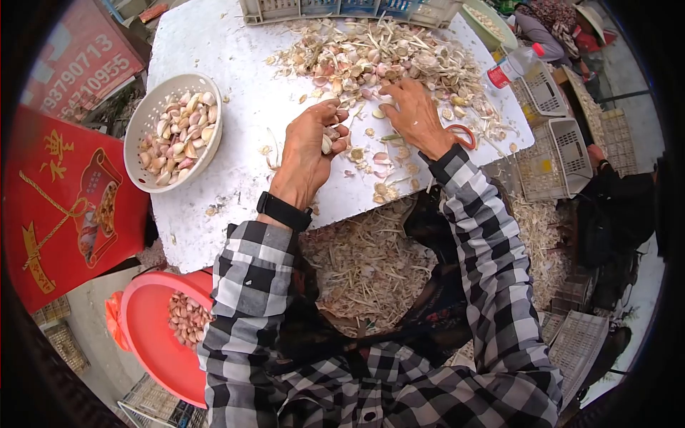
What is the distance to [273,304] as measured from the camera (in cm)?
20.0

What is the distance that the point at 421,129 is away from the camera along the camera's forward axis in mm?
279

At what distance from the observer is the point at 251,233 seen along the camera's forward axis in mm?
213

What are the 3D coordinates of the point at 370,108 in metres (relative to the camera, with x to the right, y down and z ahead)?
(0.060, -0.179, 0.370)

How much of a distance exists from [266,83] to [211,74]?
0.430ft

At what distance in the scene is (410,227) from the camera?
2.035 feet

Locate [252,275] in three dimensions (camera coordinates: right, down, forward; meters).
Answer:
(-0.082, 0.066, 0.194)

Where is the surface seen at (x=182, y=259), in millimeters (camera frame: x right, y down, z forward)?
(-272, 92, 308)

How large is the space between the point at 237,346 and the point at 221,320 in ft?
0.10

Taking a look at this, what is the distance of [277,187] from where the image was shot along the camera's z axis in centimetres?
22.0

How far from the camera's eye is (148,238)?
0.40 m

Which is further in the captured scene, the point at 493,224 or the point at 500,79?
the point at 500,79

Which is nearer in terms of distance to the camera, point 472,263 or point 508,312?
point 508,312

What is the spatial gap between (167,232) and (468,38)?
3.021 feet

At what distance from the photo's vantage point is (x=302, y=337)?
29.9cm

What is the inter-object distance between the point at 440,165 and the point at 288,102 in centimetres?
27.3

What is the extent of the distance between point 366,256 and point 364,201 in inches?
13.25

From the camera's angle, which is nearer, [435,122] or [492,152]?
[435,122]

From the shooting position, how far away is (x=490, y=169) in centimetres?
77.1

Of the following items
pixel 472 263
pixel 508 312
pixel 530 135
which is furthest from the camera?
pixel 530 135

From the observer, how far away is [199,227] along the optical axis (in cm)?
32.0

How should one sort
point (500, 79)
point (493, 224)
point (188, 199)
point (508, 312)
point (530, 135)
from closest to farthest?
1. point (508, 312)
2. point (493, 224)
3. point (188, 199)
4. point (500, 79)
5. point (530, 135)

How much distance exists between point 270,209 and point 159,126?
0.895 ft
